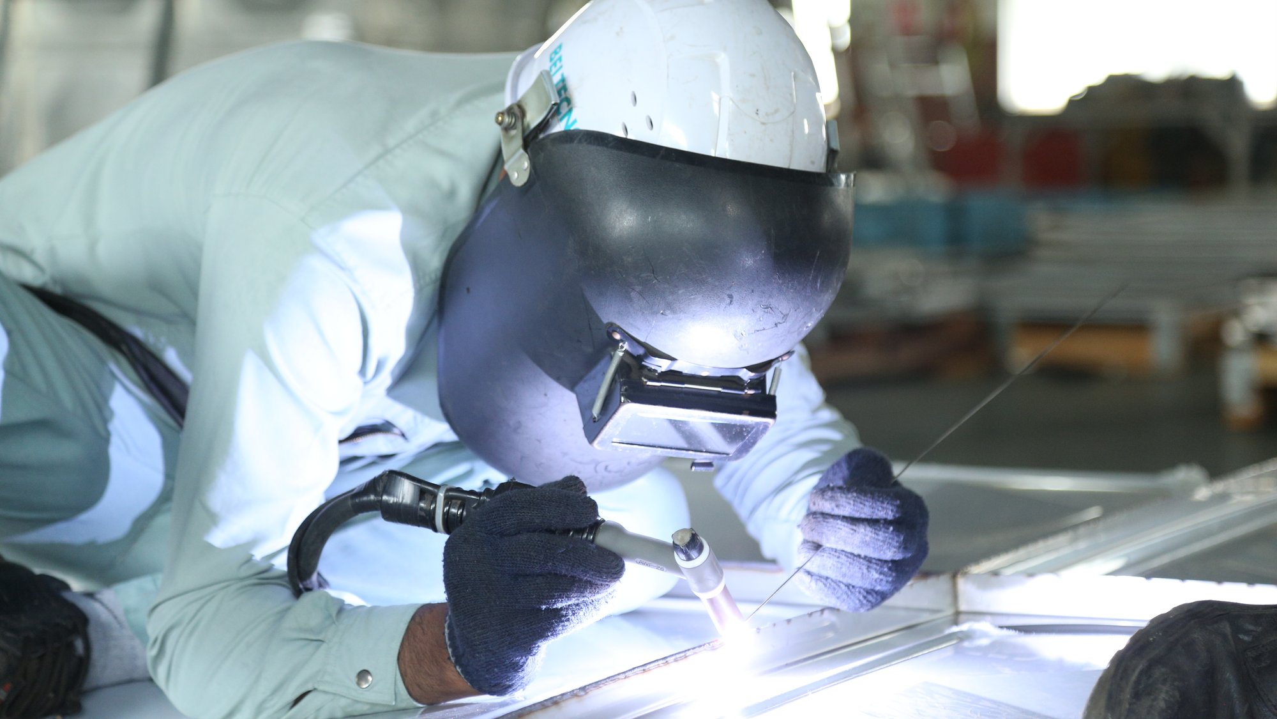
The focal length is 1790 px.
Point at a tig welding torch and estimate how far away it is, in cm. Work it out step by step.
Position in the image: (461, 504)
Endpoints: (311, 512), (721, 569)
Size in pixels = sqrt((721 - 311)^2 + (569 - 512)^2) = 414 px
Physical size: about 27.0 cm
Distance = focal length * physical size / size in pixels = 1790 * 27.0 / 414 = 116.7 cm
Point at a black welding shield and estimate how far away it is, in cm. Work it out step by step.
Position in the image: (631, 307)
Endpoints: (439, 395), (849, 200)
Size in pixels = sqrt((849 - 439)^2 + (395 - 200)^2) = 454 px
Physical size: about 29.3 cm
Distance = focal length * physical size / size in pixels = 1790 * 29.3 / 454 = 115.5 cm
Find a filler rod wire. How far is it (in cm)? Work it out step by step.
Position in the image: (967, 417)
Endpoints: (748, 617), (1124, 283)
Size in pixels = sqrt((1124 - 748)^2 + (617 - 283)^2) = 503 px
Physical size: about 36.4 cm
Distance = focal length * physical size / size in pixels = 1790 * 36.4 / 503 = 129.5 cm
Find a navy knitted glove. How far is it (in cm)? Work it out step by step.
Position in the image: (522, 582)
Endpoints: (468, 682), (576, 480)
Size in pixels = sqrt((576 - 468)^2 + (682 - 480)^2) = 229 px
Physical size: about 13.9 cm
Distance = focal length * physical size / size in pixels = 1790 * 13.9 / 229 = 108.7 cm
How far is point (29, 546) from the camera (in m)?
1.416
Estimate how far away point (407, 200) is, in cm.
126.0
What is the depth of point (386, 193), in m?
1.247
